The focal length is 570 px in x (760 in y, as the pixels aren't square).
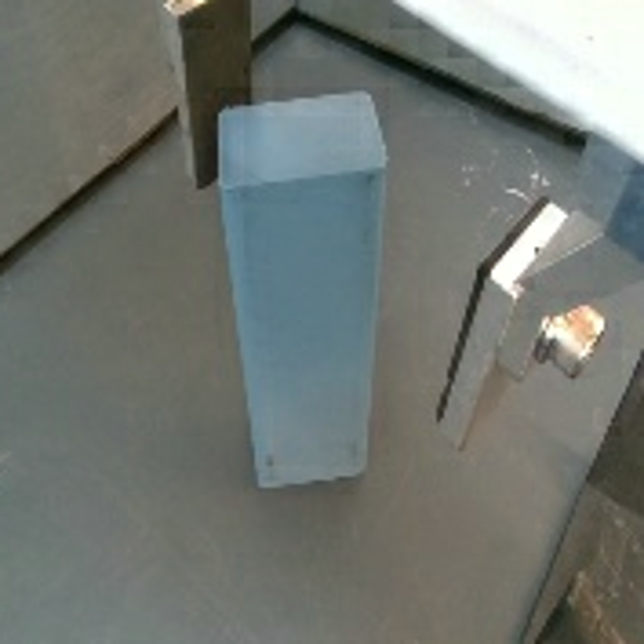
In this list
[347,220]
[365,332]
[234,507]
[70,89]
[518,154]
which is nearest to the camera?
[347,220]

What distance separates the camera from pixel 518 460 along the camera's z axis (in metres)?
0.212

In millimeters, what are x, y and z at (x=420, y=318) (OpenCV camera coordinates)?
(42, -1, 249)

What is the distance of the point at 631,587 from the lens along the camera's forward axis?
0.588 ft

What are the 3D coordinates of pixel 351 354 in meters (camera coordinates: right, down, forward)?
(0.009, 0.008, 0.171)

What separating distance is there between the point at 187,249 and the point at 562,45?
0.225m

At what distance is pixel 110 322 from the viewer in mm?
249

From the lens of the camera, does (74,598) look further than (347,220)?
Yes

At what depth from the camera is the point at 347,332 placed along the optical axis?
166mm

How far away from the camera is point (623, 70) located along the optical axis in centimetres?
6.6

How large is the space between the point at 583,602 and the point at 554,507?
0.322ft

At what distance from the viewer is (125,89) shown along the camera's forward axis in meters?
0.307

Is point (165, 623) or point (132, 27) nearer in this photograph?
point (165, 623)

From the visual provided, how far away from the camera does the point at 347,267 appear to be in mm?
151

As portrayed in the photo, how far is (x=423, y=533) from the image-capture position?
19.6 cm

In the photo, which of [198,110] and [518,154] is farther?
[518,154]

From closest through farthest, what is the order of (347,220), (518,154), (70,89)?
(347,220) < (70,89) < (518,154)

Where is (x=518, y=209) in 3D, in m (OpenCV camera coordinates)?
(0.095, -0.041, 0.287)

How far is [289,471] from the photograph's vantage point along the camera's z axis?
201mm

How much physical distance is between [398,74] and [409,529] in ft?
0.744

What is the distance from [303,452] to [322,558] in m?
0.028

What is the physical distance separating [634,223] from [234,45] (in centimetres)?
11.0
